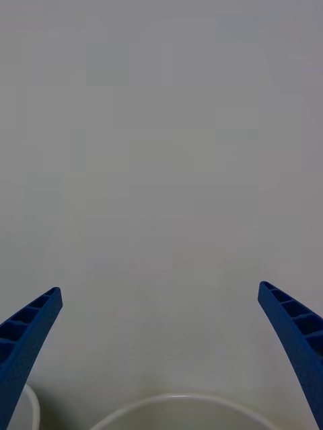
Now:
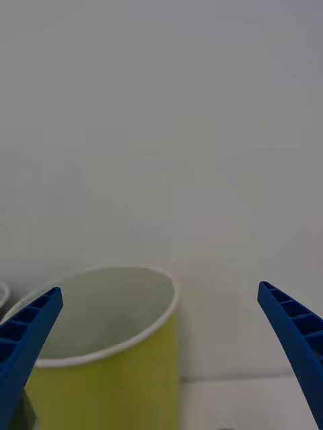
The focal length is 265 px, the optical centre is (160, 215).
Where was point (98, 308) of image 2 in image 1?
out of view
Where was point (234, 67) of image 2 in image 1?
out of view
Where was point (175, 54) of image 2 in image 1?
out of view
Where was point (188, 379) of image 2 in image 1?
out of view
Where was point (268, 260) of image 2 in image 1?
out of view
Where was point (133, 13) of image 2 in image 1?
out of view
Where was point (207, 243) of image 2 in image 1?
out of view
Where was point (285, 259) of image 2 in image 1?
out of view
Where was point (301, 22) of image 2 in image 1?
out of view
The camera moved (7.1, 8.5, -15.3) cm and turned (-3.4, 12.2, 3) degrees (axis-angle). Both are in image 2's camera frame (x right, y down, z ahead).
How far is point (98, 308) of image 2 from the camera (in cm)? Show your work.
Same point in image 1: out of view, so can't triangulate
Depth by eye ≈ 39.9 cm
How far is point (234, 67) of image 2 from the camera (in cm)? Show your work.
Same point in image 1: out of view, so can't triangulate
Depth by eye ≈ 32.3 cm
